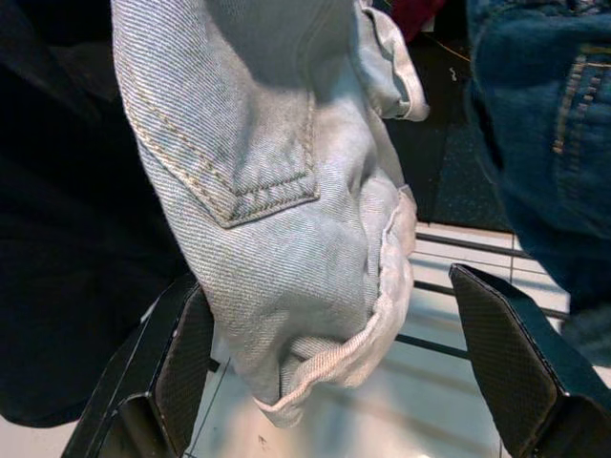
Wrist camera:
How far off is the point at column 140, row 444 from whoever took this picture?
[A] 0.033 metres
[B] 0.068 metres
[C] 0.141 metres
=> [B] 0.068 metres
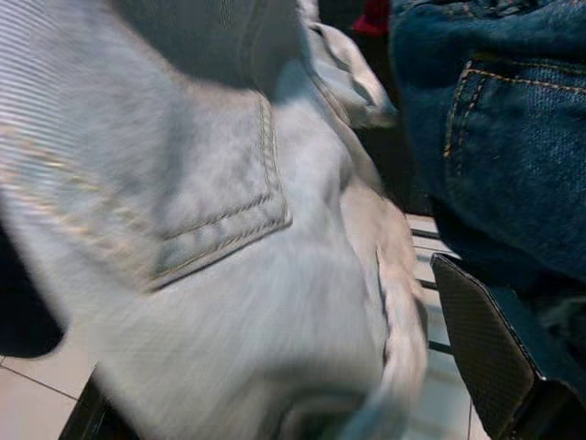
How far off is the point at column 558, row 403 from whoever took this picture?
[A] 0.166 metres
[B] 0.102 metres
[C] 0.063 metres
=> [C] 0.063 metres
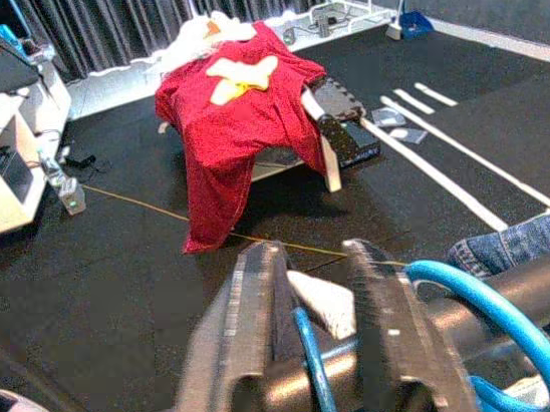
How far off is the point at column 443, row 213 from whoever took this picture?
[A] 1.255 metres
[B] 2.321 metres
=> [A] 1.255 metres
